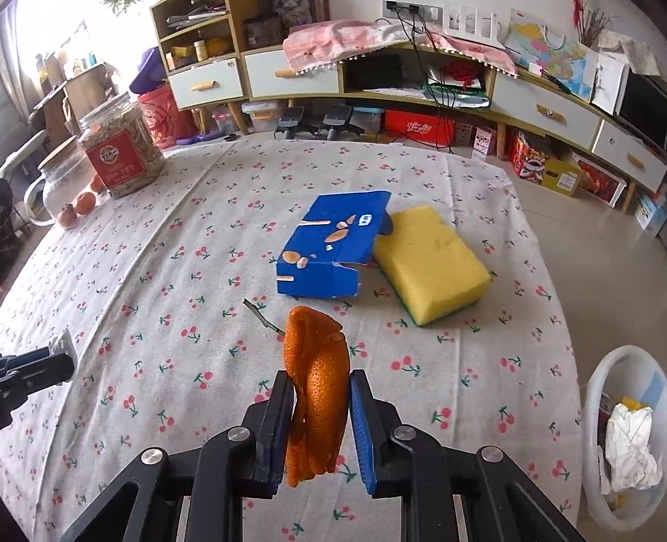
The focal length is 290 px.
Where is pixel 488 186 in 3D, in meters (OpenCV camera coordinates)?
(0.185, -0.105, 0.303)

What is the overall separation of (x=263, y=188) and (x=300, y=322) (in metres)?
0.238

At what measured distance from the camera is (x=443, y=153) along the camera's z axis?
0.344 m

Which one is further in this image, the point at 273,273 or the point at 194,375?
the point at 273,273

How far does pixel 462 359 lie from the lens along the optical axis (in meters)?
0.172

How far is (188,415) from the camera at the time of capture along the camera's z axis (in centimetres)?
15.6

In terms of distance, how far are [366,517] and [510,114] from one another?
3.864ft

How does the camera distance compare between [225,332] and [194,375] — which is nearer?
[194,375]

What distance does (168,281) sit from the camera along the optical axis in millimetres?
234

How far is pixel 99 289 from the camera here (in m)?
0.228

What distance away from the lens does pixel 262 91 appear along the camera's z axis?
3.234 feet

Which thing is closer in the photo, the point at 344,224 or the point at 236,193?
the point at 344,224

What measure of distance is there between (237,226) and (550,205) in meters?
1.047

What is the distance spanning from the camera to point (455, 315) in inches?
7.63

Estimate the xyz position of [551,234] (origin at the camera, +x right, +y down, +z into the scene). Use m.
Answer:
(0.678, -0.135, 0.713)

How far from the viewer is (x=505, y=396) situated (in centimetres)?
15.3

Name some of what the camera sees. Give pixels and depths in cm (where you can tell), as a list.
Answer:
- thin twig [262,319]: 20.3 cm
- flattened blue carton [334,252]: 19.8 cm
- white bin [633,436]
- long low cabinet [414,83]: 93.3 cm
- yellow sponge [430,262]: 18.9 cm

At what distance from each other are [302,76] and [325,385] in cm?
112.9
